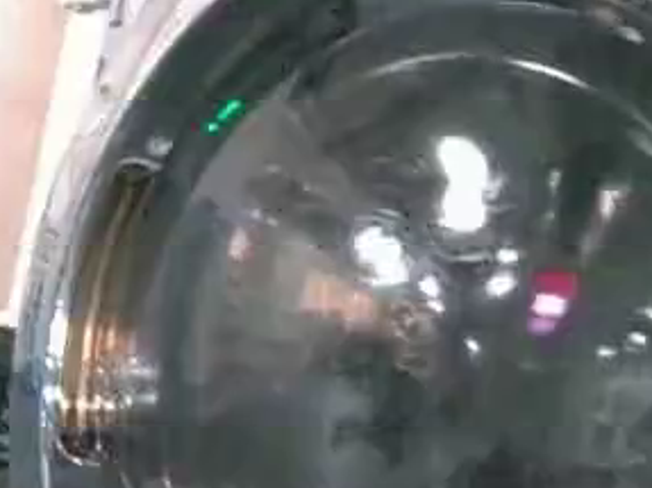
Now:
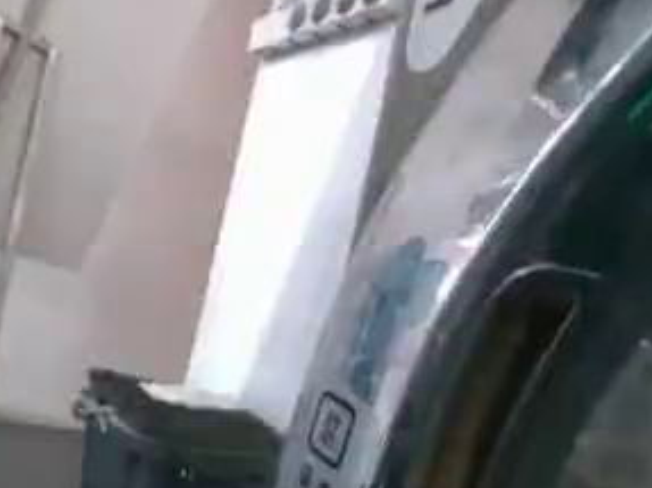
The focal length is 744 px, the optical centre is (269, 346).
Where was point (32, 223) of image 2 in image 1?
out of view
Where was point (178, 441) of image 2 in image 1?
out of view
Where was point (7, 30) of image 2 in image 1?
out of view
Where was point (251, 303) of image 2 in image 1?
hidden
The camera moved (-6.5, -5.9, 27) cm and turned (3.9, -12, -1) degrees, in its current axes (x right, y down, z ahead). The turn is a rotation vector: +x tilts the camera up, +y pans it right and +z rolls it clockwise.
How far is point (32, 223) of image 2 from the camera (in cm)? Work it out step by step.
Same point in image 1: out of view, so can't triangulate
Depth ≈ 155.1 cm
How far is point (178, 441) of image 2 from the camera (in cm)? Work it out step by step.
Same point in image 1: out of view, so can't triangulate
Depth ≈ 157.9 cm
